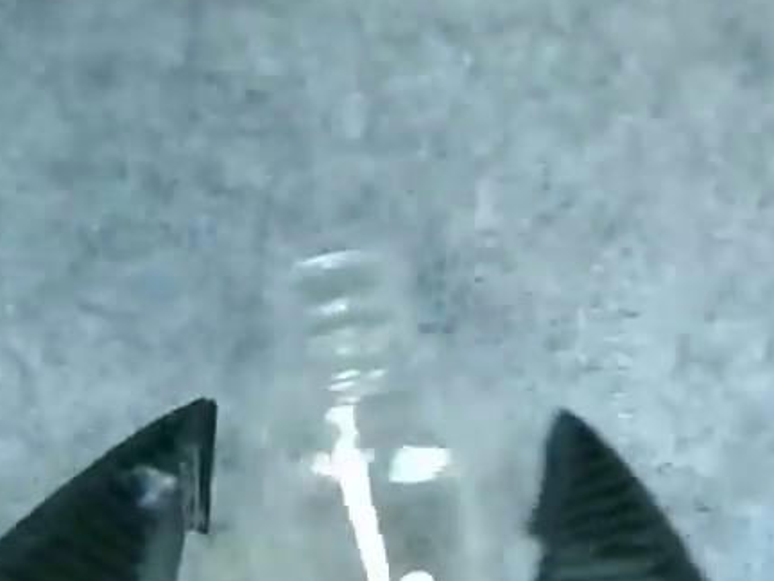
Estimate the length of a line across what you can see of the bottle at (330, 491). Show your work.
Physical size ≈ 3.7 cm
Edge pixels: (257, 506), (466, 465)
Size in the image = √((466 - 257)² + (506 - 465)²) = 213 px
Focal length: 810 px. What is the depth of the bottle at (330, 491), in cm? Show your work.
Depth = focal length · physical size / size in the image = 810 · 3.7 / 213 = 14.1 cm
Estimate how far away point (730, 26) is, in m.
0.121
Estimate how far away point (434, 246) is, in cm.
12.9
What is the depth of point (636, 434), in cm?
14.1
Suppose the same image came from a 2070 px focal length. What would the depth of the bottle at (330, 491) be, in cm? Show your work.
Depth = focal length · physical size / size in the image = 2070 · 3.7 / 213 = 36.0 cm
